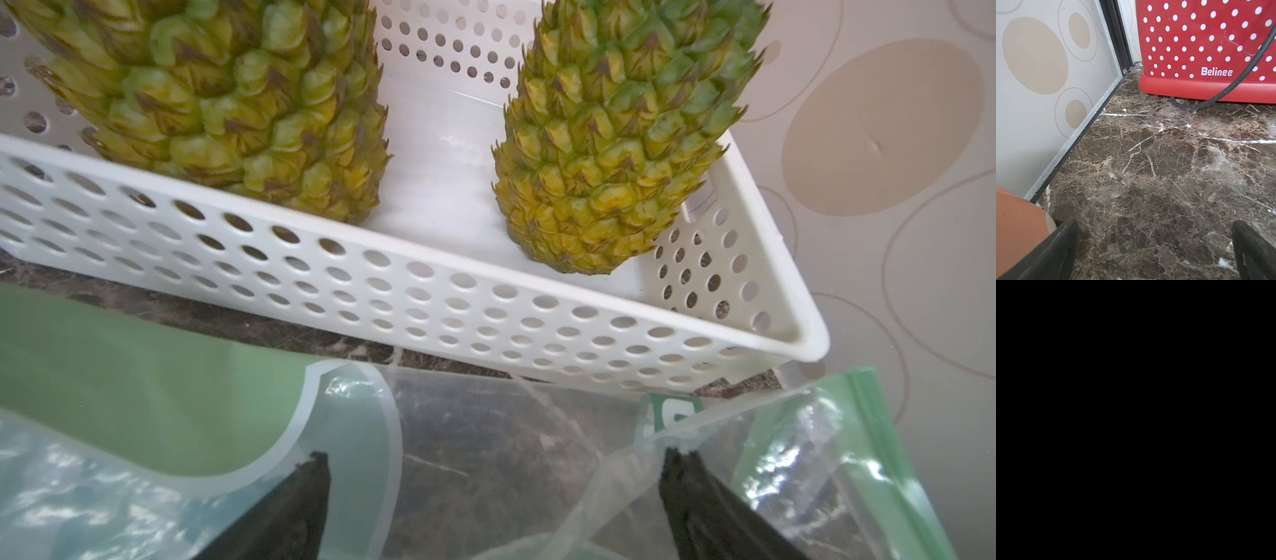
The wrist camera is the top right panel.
Please report the up or down distance, in the wrist camera image, between the gripper's pointing line and the red white-dotted toaster at column 1222, row 48. Round it. Spell it out.
Answer: up: ten centimetres
how far in front of the tool tip is the red white-dotted toaster at column 1222, row 48, along the approach
Round it. Spell it out.
Answer: seventeen centimetres
The red white-dotted toaster at column 1222, row 48 is to the right of the end effector, true? Answer yes or no.
Answer: yes
